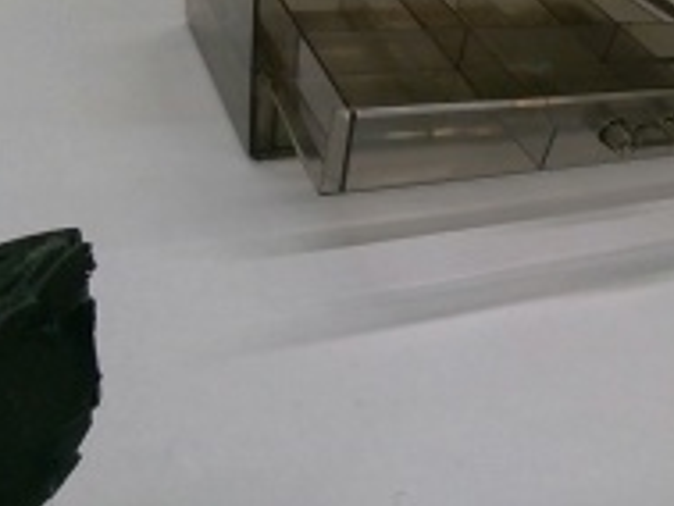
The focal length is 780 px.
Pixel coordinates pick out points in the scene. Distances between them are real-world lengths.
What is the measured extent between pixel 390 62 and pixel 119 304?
133 mm

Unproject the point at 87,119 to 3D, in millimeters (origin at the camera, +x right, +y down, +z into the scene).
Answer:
(-96, -52, 311)

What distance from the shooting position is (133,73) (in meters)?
0.344

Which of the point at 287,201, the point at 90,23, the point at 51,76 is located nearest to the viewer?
the point at 287,201

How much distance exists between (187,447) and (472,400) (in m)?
0.079

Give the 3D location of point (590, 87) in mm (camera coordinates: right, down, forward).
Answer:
(109, -71, 323)

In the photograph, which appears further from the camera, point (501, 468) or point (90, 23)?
point (90, 23)

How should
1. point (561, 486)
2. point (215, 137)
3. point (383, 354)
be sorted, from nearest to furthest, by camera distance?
point (561, 486)
point (383, 354)
point (215, 137)

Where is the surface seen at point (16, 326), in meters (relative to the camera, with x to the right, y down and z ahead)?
(-0.032, 0.007, 0.081)

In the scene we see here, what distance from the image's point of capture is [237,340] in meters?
0.227

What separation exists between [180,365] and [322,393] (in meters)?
0.040

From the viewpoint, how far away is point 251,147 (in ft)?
0.979

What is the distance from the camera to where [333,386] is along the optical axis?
21.7cm

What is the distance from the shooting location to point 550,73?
0.315 meters

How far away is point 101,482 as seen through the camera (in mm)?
187

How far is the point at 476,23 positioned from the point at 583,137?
2.81 inches

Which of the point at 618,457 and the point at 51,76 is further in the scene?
the point at 51,76

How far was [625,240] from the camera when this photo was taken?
28.7cm

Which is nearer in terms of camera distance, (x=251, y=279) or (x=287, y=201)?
(x=251, y=279)

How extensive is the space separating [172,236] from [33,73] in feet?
0.411

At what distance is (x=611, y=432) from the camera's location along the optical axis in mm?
213

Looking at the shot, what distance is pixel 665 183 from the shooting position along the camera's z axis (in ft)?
1.061

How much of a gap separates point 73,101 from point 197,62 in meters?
0.063
